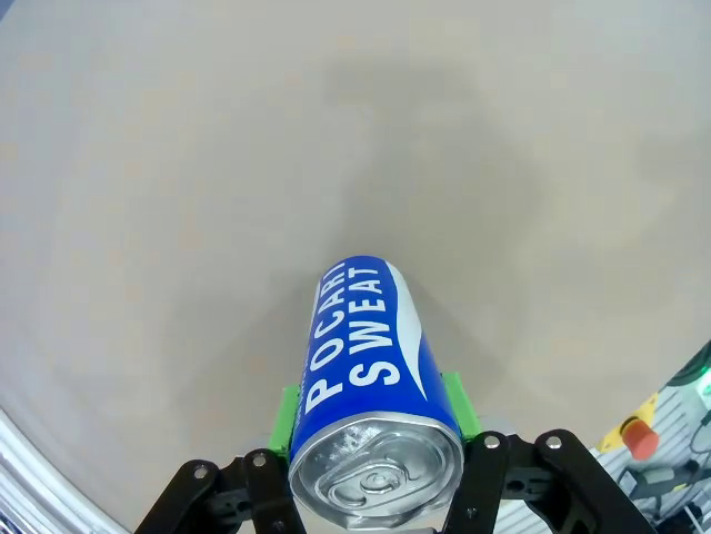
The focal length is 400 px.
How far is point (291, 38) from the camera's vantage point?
0.20m

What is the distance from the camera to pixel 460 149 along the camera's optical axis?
0.706 feet

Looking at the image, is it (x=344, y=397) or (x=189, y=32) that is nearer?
(x=344, y=397)

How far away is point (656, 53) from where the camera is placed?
0.19 meters

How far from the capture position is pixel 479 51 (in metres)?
0.20

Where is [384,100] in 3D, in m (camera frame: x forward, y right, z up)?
(0.208, 0.016, 0.095)

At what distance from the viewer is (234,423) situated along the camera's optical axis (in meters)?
0.27

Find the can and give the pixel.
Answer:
(366, 366)

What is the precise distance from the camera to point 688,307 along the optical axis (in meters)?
0.24

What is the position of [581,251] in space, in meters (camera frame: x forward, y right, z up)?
(0.231, 0.144, 0.014)

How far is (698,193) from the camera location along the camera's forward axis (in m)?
0.22

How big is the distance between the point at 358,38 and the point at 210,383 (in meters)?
0.24

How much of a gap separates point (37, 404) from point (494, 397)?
0.39 meters

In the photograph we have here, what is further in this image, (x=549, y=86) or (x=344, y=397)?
(x=549, y=86)

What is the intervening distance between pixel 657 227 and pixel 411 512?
9.73 inches

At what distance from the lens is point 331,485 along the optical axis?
0.10 metres

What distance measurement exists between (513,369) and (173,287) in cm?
23.1

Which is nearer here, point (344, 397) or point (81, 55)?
point (344, 397)
